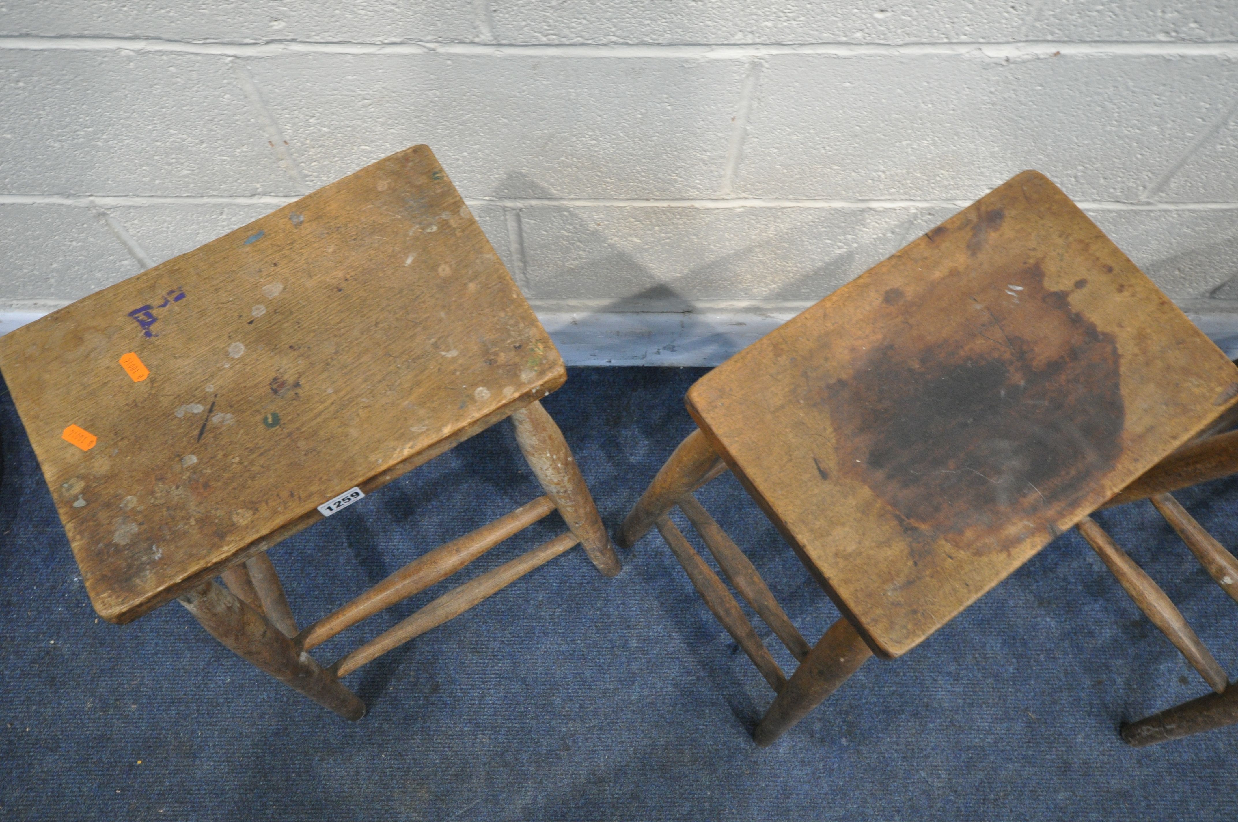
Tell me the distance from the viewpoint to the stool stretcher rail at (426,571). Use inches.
Around 30.0 in.
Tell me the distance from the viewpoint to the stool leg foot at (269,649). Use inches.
Around 25.2 in.
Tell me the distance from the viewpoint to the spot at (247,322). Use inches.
Around 21.9 in.
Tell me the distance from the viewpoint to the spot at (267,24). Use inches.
Around 24.7 in.
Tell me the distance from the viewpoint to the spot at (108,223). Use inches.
Around 31.6 in.
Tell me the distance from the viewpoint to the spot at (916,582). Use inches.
Around 20.1 in.
